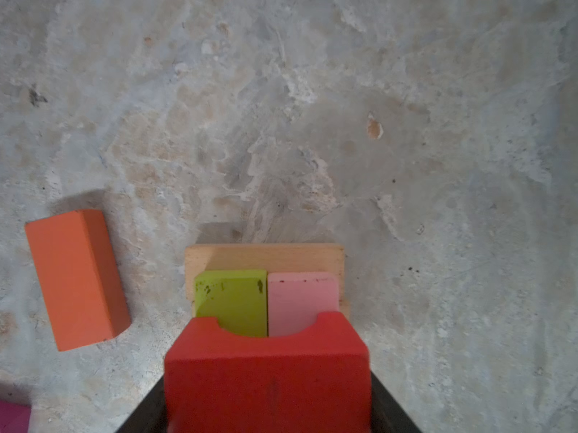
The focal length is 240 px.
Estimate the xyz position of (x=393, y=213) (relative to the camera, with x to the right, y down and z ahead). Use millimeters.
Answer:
(53, -1, 132)

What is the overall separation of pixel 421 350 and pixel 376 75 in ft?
0.447

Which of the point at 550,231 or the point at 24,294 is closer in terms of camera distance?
the point at 24,294

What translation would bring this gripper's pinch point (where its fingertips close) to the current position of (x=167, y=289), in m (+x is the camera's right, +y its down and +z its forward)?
(-0.056, -0.020, 0.033)

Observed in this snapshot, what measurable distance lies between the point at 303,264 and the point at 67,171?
13.1 cm

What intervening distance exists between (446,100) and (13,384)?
0.272 meters

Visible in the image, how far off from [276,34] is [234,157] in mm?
61

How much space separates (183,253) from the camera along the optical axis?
12.4 cm

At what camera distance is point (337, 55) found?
13.1 cm

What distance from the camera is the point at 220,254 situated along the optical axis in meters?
0.112

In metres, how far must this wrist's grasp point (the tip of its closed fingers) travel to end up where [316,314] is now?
0.029

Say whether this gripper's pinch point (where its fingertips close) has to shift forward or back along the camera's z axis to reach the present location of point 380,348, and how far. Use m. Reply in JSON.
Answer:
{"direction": "forward", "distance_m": 0.040}

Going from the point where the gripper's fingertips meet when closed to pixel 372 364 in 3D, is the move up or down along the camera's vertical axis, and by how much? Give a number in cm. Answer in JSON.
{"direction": "down", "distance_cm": 1.8}

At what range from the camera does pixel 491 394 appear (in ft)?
0.441

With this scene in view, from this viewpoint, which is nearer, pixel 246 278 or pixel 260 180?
pixel 246 278

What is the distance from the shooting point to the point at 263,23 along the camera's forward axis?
0.422 feet

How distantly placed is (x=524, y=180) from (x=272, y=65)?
0.140m

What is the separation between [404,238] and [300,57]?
10.2 centimetres

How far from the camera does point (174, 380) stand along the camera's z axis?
0.211ft

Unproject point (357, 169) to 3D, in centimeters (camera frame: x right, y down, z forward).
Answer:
(3.5, -2.2, 13.1)

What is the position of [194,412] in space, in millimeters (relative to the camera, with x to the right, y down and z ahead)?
(-27, 53, 64)

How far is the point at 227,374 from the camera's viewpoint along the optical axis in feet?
0.214

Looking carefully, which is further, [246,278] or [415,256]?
[415,256]

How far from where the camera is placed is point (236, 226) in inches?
4.96

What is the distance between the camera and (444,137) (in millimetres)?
134
